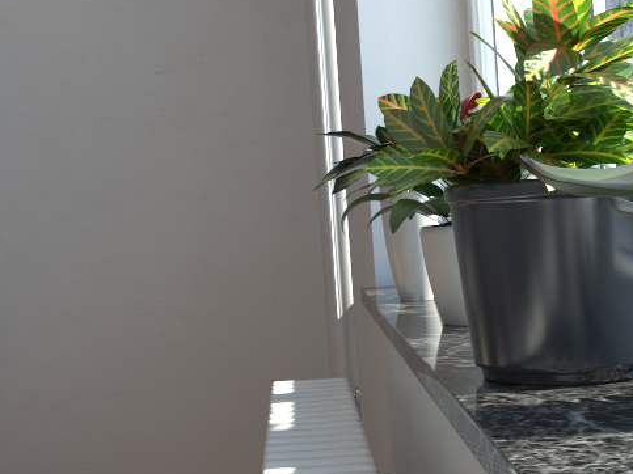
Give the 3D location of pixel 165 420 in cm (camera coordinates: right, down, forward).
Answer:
(-46, 56, 350)

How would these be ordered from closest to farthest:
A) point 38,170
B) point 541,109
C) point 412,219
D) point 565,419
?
point 565,419, point 541,109, point 412,219, point 38,170

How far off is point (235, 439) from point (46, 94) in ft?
3.90

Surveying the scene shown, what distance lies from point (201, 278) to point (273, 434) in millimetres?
1817

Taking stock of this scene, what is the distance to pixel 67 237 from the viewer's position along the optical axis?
3.48m

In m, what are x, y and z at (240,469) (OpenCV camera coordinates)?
(-0.23, 0.70, 3.51)

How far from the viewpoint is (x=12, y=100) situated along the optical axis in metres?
3.47

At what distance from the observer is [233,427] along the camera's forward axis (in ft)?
11.5

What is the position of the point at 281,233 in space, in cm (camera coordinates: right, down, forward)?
(-11, -1, 350)

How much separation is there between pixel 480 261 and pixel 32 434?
8.85 feet

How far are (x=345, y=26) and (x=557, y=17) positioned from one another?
1923mm

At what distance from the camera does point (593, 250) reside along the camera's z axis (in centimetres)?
102

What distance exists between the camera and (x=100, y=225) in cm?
349

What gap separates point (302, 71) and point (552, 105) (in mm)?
2412

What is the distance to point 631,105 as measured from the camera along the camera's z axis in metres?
1.05

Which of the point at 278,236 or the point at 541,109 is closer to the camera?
the point at 541,109

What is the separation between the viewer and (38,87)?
3.47 metres

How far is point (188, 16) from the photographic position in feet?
11.4

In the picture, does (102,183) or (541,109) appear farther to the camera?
(102,183)

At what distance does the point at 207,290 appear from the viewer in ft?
11.5

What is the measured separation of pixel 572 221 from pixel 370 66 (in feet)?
4.66

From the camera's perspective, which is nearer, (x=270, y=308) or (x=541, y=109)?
(x=541, y=109)

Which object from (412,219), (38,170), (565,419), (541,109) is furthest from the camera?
(38,170)
